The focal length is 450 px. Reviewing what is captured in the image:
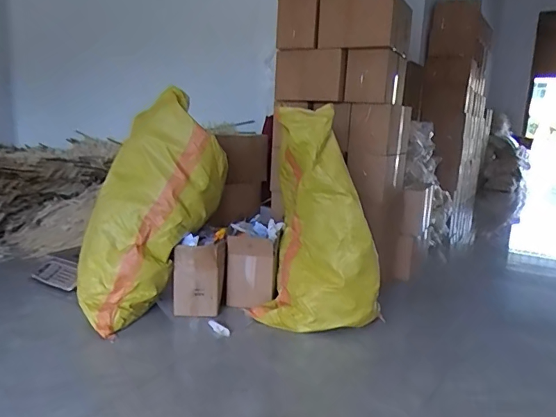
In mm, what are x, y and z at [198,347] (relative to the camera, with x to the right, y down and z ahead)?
(-291, 510, 1665)

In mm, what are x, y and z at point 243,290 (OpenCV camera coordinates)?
(-139, 334, 1843)

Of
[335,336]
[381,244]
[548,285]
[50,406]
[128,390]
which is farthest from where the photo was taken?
[548,285]

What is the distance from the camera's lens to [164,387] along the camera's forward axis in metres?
1.483

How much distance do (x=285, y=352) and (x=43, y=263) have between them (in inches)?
53.26

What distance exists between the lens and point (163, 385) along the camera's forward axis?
1.497 metres

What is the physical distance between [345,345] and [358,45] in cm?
112.4

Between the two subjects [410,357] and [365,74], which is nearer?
[410,357]

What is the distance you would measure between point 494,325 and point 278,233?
0.934m

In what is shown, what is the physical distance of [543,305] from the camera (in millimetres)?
2421

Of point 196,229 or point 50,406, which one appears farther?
point 196,229

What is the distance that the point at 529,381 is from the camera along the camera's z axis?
145.9cm

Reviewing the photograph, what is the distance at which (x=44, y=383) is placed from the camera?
4.595 feet

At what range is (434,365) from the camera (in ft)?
4.929

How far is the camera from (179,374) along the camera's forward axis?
1543mm

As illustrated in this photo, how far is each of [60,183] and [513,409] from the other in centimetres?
245.7

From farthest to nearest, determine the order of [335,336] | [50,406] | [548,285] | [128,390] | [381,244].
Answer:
[548,285] → [381,244] → [335,336] → [128,390] → [50,406]

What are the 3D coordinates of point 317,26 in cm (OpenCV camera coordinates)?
(14.8, -68.7, 171.7)

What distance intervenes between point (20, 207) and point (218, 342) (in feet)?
5.241

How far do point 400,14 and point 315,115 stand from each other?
0.602 metres

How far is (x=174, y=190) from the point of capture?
1.628 meters

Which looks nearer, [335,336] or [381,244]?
[335,336]

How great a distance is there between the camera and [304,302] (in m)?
1.704
